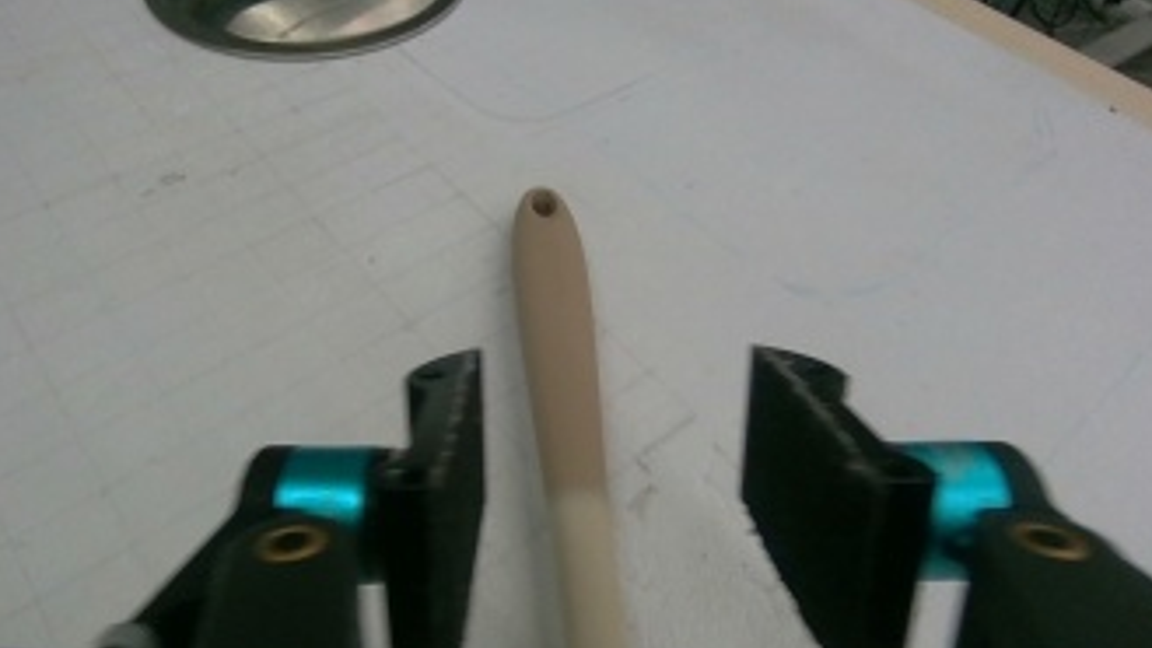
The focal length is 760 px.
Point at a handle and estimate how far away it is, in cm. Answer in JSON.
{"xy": [568, 369], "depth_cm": 21.8}
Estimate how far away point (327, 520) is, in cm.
7.0
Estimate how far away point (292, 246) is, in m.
0.253
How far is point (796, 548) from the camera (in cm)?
9.2
